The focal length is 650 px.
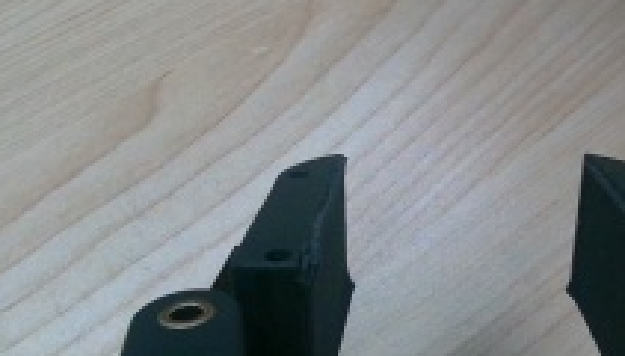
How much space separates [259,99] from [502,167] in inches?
2.64

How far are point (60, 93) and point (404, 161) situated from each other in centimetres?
9.7

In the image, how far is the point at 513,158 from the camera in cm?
15.4

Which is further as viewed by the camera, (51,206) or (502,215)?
(51,206)

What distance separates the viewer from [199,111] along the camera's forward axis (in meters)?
0.177

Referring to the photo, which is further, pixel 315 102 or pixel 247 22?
pixel 247 22

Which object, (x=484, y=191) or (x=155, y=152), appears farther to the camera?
(x=155, y=152)

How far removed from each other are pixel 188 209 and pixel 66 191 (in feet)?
0.104

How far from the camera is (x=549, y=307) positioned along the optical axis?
0.130 m

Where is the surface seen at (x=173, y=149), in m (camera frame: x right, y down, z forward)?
(-0.034, -0.007, 0.171)

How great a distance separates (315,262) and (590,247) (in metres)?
0.045

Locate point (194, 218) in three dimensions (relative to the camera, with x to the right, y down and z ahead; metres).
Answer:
(-0.027, 0.010, 0.158)

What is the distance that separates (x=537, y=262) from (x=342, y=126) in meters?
0.061

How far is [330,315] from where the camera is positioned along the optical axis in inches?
3.52

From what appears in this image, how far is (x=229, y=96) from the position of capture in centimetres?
17.9

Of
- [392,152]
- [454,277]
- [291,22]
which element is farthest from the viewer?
[291,22]

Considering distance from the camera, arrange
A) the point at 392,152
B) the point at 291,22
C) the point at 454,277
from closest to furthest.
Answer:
the point at 454,277 → the point at 392,152 → the point at 291,22

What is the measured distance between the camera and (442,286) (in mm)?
137

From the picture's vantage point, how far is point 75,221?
0.532 ft

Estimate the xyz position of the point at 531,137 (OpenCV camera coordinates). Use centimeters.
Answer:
(5.5, -1.0, 15.6)

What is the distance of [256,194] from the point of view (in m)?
0.159

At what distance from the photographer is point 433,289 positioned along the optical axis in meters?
0.137

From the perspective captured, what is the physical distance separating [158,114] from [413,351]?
0.308 ft
